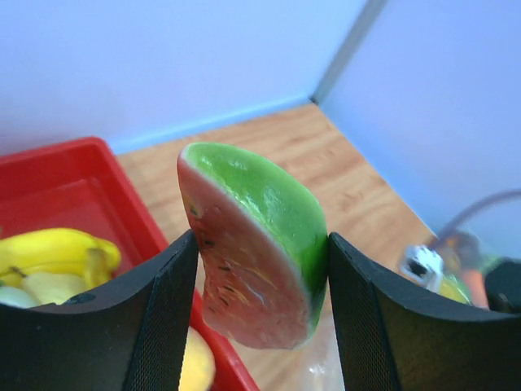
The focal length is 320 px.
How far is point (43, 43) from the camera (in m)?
0.35
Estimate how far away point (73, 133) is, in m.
0.48
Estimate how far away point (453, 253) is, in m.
0.62
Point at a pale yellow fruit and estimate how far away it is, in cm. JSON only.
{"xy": [198, 372], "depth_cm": 33.6}
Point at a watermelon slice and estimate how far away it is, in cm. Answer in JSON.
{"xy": [257, 223], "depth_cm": 11.2}
